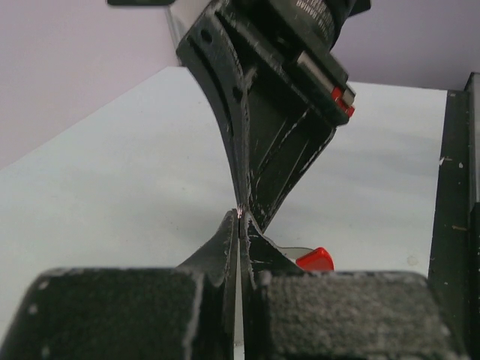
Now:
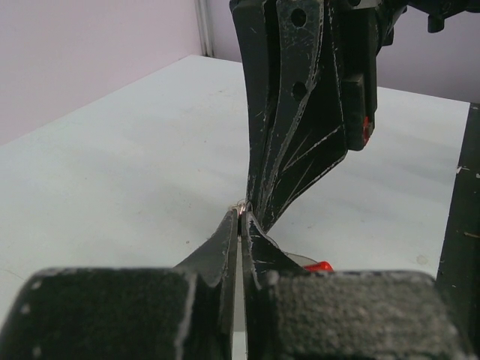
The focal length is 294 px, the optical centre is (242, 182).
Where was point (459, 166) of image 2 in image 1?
[441, 158]
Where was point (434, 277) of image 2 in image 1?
[426, 277]
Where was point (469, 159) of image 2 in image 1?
[450, 148]
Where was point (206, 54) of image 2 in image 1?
[182, 64]
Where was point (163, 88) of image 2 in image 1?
[141, 105]
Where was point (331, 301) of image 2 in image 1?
on the gripper
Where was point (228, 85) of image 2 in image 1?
hidden
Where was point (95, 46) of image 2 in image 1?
[67, 70]
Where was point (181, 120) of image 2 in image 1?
[162, 137]
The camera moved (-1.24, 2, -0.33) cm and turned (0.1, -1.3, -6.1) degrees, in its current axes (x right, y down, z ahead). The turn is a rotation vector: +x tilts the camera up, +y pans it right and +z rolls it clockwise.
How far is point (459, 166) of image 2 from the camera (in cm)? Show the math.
In image 1: (441, 158)
Lens distortion: small
Without the rotation = (441, 158) rotated by (-0.1, 1.3, 6.1) degrees = (452, 180)
Shift in y = 180 - 166 = 14 px
Pixels from centre = 180 - 182 = -2 px
Depth = (focal length · move down - pixels from centre · move ahead) / shift = (294 · 2 - (-2) · (-0.33)) / 14 = (588 - 0.66) / 14 = 587.34 / 14 = 42.0 cm
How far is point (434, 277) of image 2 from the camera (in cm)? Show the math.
In image 1: (426, 277)
Lens distortion: small
Without the rotation = (426, 277) rotated by (-0.1, 1.3, 6.1) degrees = (424, 299)
Shift in y = 299 - 277 = 22 px
Pixels from centre = 299 - 182 = 117 px
Depth = (focal length · move down - pixels from centre · move ahead) / shift = (294 · 2 - 117 · (-0.33)) / 22 = (588 - (-38.61)) / 22 = 626.61 / 22 = 28.5 cm
